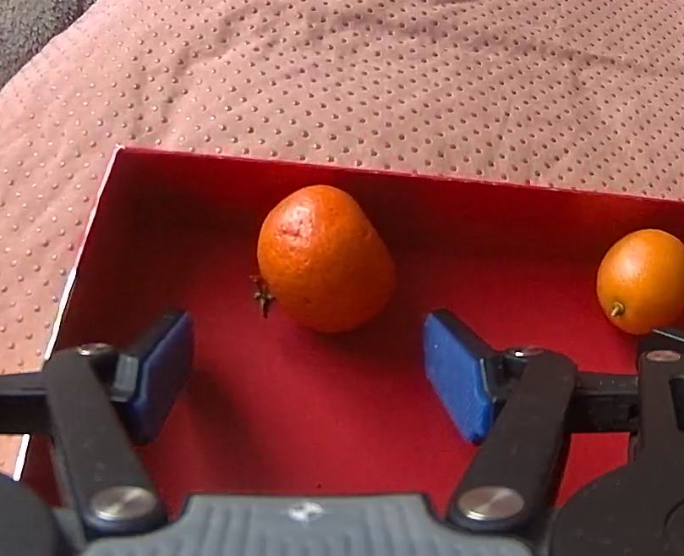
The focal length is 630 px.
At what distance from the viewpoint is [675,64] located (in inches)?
11.18

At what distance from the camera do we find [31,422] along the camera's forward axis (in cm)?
9.6

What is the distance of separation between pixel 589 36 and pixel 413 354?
7.89 inches

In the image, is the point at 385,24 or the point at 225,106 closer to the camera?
the point at 225,106

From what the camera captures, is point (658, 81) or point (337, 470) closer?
point (337, 470)

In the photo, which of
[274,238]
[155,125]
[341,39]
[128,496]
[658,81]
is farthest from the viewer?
[658,81]

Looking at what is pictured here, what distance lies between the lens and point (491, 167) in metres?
0.229

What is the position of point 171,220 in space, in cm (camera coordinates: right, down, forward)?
(-5.3, -1.7, 19.0)

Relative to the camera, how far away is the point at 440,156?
0.744ft

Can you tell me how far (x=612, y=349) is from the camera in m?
0.194

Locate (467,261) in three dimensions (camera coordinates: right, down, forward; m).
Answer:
(0.041, -0.005, 0.202)

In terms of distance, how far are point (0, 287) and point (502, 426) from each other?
6.79 inches

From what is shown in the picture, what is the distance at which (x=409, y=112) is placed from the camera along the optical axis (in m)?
0.235

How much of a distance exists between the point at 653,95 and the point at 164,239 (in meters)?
0.235

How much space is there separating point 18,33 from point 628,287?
58.5cm

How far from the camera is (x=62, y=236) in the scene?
0.659ft

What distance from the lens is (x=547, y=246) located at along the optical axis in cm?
20.3

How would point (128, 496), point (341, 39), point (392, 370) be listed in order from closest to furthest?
1. point (128, 496)
2. point (392, 370)
3. point (341, 39)

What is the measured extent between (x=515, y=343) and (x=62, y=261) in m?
0.149

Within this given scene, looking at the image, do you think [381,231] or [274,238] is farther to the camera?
[381,231]

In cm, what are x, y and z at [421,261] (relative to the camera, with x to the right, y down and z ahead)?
(2.5, -0.5, 20.0)

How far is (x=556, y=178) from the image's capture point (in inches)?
9.16

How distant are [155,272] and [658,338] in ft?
0.521
